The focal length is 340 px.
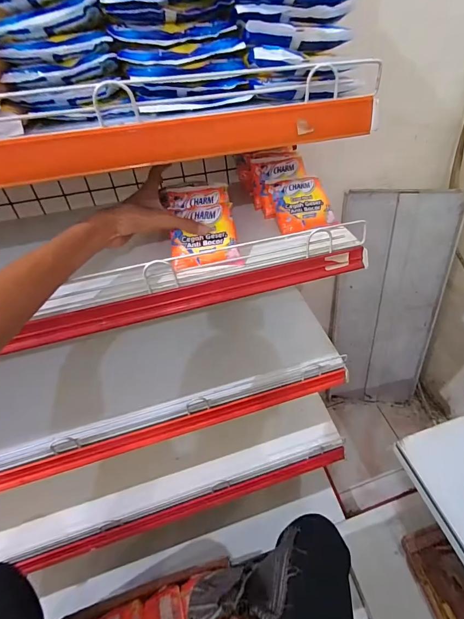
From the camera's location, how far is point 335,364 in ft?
2.270

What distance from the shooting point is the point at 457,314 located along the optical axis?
1030 mm

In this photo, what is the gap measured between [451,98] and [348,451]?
1.156 metres

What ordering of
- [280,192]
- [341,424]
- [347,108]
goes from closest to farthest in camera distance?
[347,108]
[280,192]
[341,424]

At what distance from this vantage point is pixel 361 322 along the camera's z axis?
1121 millimetres

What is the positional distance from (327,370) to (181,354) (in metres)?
0.350

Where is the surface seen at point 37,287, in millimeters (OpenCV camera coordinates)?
(-205, -26, 385)

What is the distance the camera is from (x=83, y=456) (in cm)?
66.6

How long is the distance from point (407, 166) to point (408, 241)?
208mm

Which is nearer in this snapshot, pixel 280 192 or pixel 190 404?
pixel 280 192

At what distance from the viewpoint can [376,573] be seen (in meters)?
0.902

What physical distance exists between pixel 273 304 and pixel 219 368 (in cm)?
20.8

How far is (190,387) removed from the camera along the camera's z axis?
836 millimetres

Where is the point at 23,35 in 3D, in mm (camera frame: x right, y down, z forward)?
(-223, -299, 366)

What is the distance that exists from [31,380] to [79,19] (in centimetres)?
65.4

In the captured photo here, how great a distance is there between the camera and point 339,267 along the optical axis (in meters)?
0.517

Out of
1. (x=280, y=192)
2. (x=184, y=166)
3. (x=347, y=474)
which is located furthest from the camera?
(x=347, y=474)

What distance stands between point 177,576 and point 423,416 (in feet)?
3.105

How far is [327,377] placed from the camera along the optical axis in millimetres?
705

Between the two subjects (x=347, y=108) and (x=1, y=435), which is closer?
(x=347, y=108)

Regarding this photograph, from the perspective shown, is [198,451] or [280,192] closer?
[280,192]

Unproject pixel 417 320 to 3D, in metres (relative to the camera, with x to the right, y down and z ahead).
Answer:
(0.607, 0.030, 1.052)

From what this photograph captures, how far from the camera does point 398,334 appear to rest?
1104 millimetres
